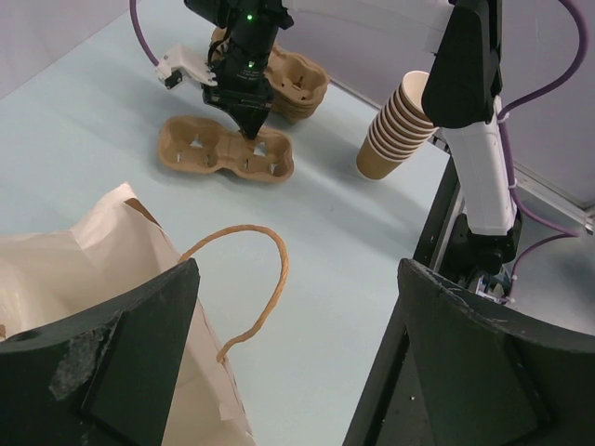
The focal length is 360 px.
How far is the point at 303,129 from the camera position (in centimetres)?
68.8

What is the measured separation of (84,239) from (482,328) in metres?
0.283

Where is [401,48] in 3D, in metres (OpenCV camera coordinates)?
(0.198, -0.348, 0.709)

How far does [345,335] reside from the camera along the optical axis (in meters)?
0.545

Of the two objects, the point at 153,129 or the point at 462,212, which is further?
the point at 462,212

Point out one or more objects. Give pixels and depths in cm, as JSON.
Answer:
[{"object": "pulp carrier", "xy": [223, 159], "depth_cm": 57.7}]

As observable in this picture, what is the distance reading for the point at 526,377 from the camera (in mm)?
65

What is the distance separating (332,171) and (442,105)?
0.993 feet

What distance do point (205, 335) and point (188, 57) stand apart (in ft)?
1.273

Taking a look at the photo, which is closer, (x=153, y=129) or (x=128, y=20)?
(x=153, y=129)

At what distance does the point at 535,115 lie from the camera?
2.285 ft

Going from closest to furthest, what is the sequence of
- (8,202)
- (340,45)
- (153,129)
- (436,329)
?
(436,329)
(8,202)
(153,129)
(340,45)

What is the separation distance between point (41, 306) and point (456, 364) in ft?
1.122

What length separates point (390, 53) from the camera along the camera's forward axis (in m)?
0.728

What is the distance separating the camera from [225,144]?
583 mm

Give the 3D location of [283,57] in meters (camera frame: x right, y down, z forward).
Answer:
(-0.031, -0.300, 0.643)

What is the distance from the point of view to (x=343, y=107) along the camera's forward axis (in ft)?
2.431

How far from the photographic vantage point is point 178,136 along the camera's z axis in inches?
23.51
